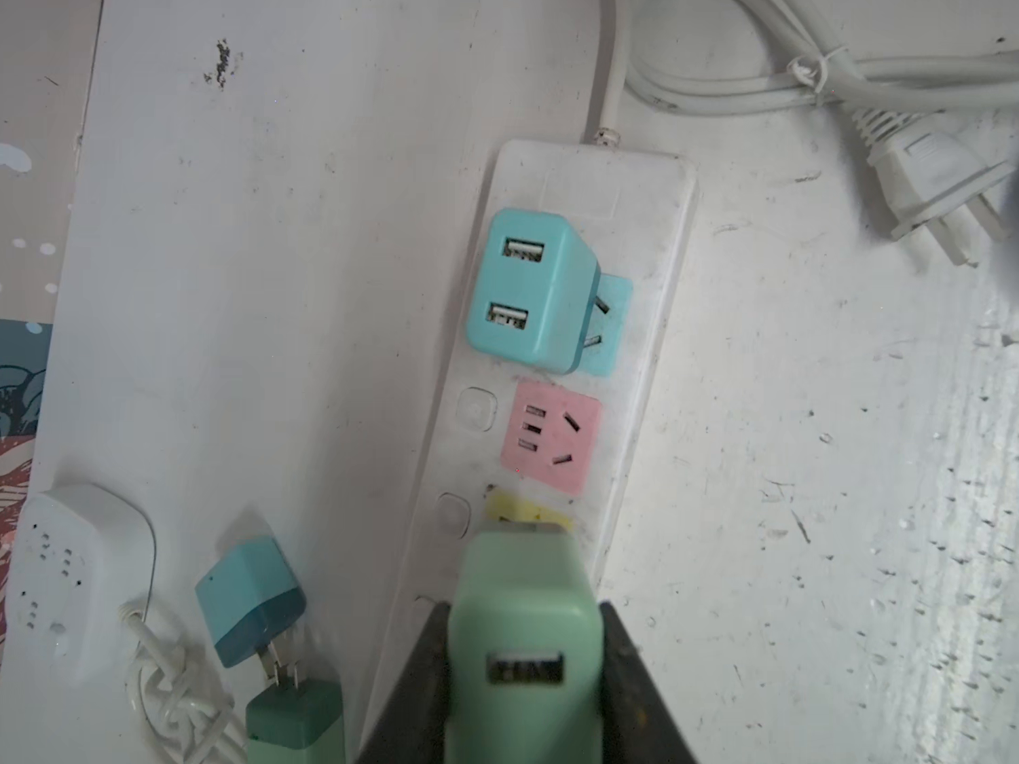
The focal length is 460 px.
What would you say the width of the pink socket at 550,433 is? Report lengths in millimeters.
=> My estimate is 34 mm.
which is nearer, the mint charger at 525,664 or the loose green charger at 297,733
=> I'd say the mint charger.
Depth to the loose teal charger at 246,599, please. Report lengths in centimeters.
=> Its depth is about 23.1 cm.
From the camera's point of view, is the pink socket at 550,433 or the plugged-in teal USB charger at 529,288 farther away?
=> The more distant is the pink socket.
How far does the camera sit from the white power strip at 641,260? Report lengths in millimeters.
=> About 164 mm from the camera.
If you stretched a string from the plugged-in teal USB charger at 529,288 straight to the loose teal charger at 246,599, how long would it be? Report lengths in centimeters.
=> They're about 21.7 cm apart.
